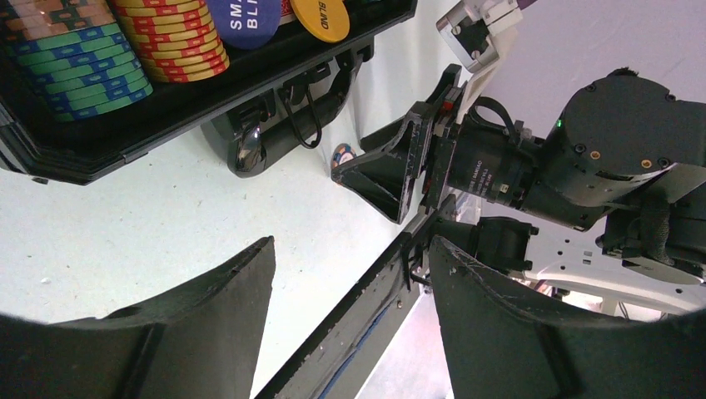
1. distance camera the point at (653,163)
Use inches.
6.7in.
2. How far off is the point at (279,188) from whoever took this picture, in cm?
28.1cm.
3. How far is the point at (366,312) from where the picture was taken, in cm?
42.7cm.
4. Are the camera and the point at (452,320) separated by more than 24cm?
No.
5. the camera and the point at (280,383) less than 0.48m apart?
Yes.
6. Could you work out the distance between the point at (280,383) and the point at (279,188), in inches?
6.9in.
